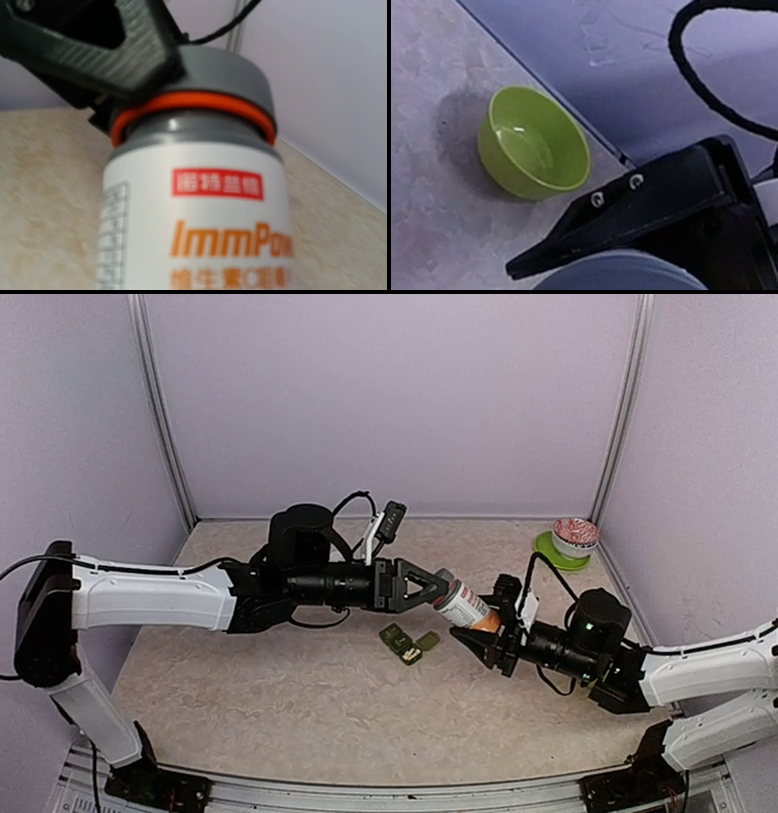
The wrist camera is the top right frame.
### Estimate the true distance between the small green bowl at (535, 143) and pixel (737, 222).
~347 mm.

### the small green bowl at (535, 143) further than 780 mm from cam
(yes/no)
No.

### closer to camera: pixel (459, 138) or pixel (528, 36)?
Pixel (459, 138).

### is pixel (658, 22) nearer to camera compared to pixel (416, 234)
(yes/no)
No.

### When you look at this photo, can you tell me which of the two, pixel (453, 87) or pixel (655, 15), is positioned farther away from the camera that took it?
Pixel (655, 15).

